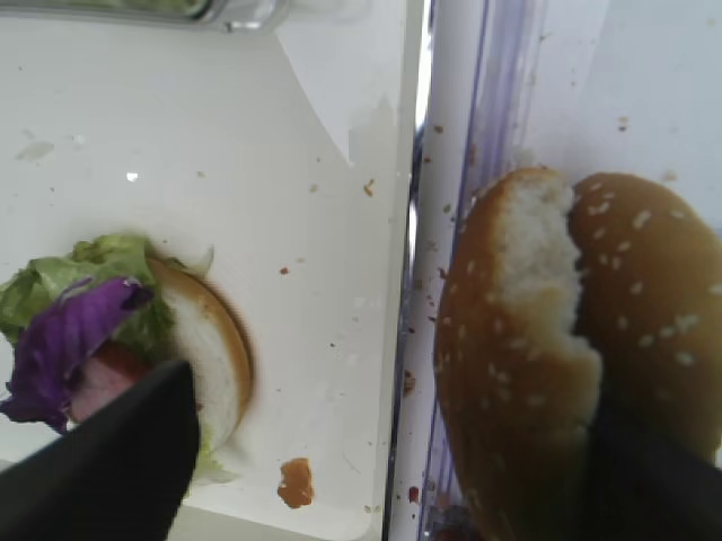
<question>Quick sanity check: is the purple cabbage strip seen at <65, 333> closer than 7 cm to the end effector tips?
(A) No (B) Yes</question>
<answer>(A) No</answer>
